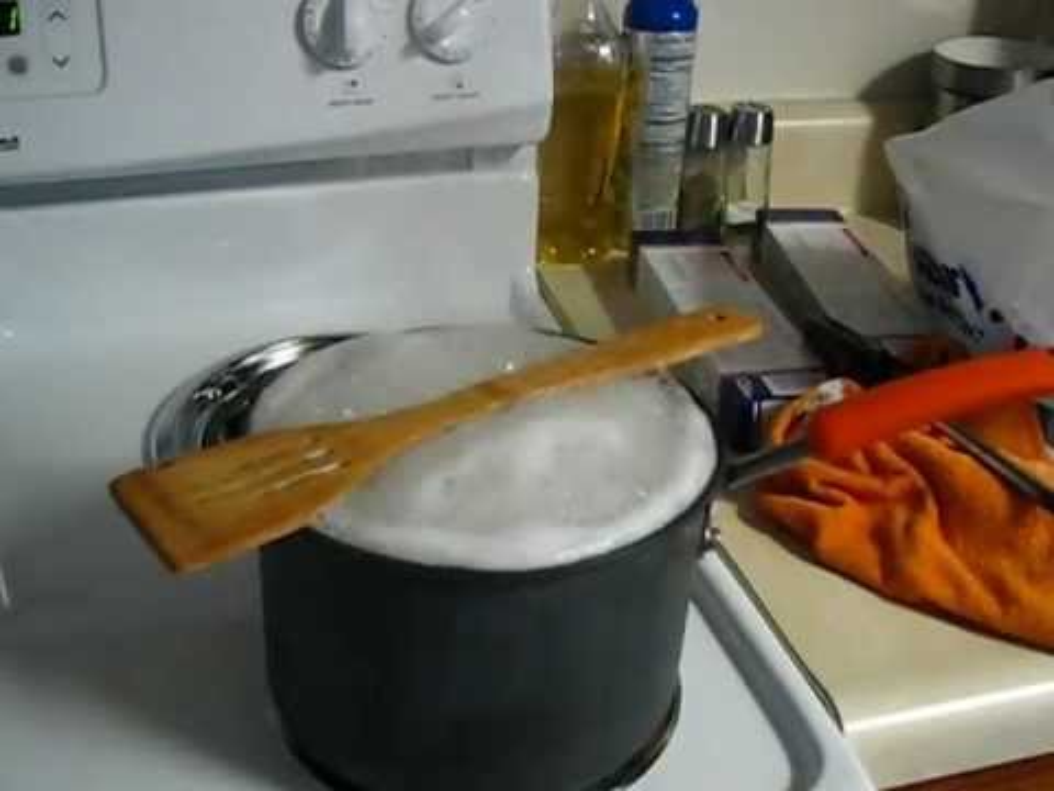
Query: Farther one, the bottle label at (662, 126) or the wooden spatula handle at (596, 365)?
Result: The bottle label
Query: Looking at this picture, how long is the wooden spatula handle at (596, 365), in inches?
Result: About 7.0 inches
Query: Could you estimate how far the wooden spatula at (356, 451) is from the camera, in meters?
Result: About 1.072 meters
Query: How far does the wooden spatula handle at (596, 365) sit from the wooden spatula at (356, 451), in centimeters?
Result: About 13.4 centimeters
